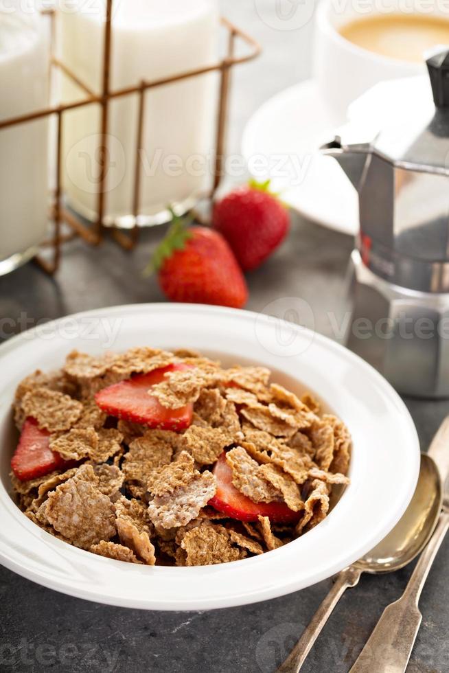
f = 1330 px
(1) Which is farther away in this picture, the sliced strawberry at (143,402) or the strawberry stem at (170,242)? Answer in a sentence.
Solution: Of the two, the sliced strawberry at (143,402) and the strawberry stem at (170,242), the farther is the strawberry stem.
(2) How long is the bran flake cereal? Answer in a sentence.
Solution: The estimate for the length of the bran flake cereal is 0.142 meters.
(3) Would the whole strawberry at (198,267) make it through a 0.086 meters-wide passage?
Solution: yep
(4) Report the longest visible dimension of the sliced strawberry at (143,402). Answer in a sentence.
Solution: The longest visible dimension of the sliced strawberry at (143,402) is 0.043 meters.
